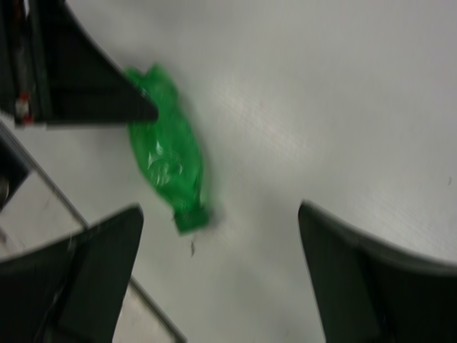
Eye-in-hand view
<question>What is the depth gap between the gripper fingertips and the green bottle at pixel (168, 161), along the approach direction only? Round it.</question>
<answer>9 cm</answer>
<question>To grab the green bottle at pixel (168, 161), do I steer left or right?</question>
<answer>Left</answer>
